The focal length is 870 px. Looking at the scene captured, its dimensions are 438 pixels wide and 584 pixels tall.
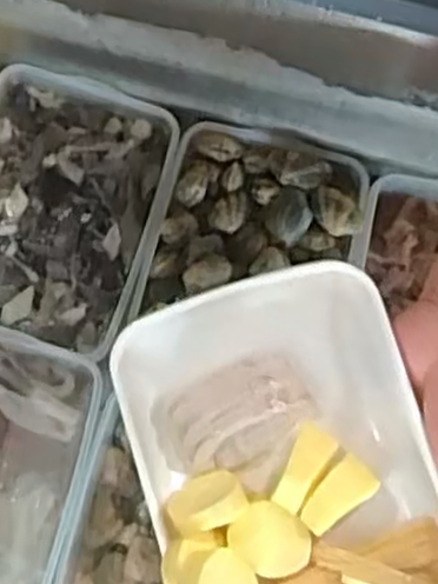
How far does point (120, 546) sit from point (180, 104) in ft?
0.927

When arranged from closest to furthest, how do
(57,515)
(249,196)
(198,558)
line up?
(198,558), (57,515), (249,196)

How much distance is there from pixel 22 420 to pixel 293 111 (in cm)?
25.4

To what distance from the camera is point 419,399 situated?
40.2 cm

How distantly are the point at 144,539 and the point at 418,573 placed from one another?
18.8 centimetres

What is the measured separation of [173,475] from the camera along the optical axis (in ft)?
1.362

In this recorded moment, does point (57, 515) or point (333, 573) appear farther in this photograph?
point (57, 515)

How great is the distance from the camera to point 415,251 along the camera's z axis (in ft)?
1.906

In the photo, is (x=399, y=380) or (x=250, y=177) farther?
(x=250, y=177)

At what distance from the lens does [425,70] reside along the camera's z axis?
0.592 metres

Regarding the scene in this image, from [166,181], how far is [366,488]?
24.6 cm

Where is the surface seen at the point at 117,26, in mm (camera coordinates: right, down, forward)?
(-59, -154, 494)

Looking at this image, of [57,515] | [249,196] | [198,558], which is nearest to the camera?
[198,558]

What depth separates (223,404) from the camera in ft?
1.366

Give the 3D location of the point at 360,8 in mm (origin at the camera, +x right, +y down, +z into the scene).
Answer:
(70, -140, 427)

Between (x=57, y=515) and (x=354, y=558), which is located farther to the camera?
(x=57, y=515)

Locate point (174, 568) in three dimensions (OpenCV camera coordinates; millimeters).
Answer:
(-20, 123, 391)

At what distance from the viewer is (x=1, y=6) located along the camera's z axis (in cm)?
50.5

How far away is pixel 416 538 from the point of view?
0.399 metres

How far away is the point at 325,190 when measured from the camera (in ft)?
1.808

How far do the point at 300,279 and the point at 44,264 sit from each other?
0.199m

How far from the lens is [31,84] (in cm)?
57.2

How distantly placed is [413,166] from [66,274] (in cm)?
23.3
